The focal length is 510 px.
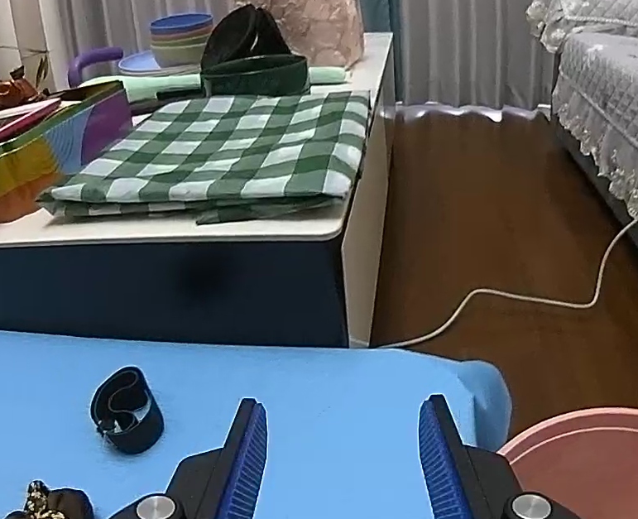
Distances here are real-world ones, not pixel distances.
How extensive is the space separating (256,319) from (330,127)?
18.7cm

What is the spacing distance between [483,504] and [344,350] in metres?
0.303

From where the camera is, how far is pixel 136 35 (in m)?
2.024

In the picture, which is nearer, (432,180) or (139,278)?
(139,278)

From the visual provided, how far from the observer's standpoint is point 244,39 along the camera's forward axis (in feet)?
2.235

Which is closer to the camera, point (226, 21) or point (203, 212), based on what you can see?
point (203, 212)

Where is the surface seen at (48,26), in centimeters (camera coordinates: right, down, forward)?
(-111.5, -97.2, 172.1)

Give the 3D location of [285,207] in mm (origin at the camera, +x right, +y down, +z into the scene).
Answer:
(-23, -35, 344)

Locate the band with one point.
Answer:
[127,410]

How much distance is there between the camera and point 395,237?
114.1cm

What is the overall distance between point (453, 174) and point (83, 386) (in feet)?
4.165

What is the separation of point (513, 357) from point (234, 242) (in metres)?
0.586

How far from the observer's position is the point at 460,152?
1.597m

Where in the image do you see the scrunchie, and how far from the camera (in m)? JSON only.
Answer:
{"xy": [52, 514], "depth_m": 0.231}

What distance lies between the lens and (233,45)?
0.692m

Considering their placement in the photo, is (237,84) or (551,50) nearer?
(237,84)

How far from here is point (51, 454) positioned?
30.8cm

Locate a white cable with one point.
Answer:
(532, 298)

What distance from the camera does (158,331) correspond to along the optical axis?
39.9cm

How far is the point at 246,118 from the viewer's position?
1.714 feet

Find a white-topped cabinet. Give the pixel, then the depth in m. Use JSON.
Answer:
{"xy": [176, 235], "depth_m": 0.350}
